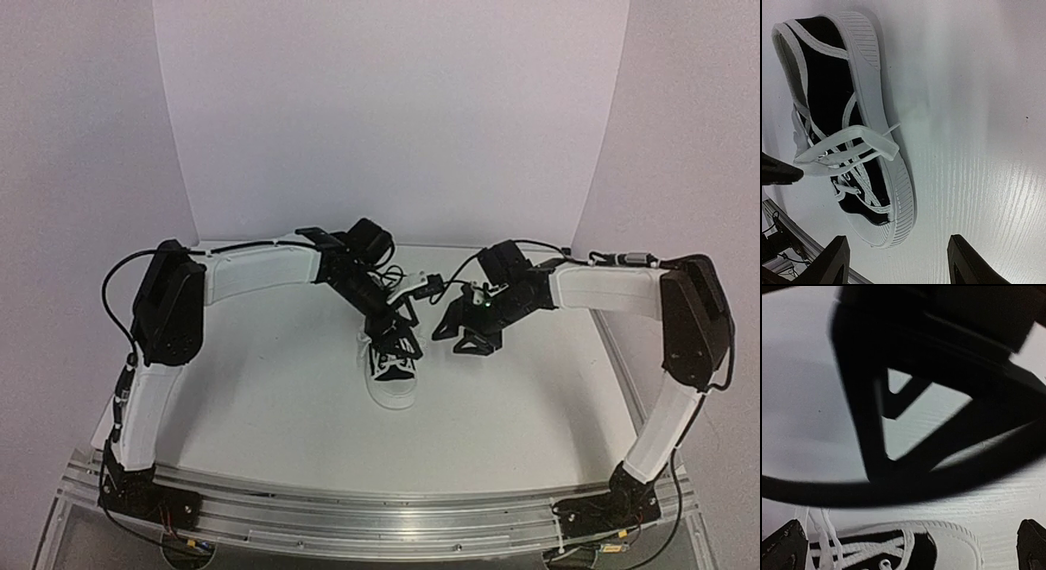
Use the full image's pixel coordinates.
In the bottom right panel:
Side offset from my fingertips to the shoe @ <927, 561>? No need to be exact. Reply in plain English.
Answer: That's 1 centimeter right.
Measured only along the gripper's pointing direction, how far away from the fingertips is the shoe @ <927, 561>? No need to be exact. Reply in plain English.
Answer: Looks like 3 centimeters.
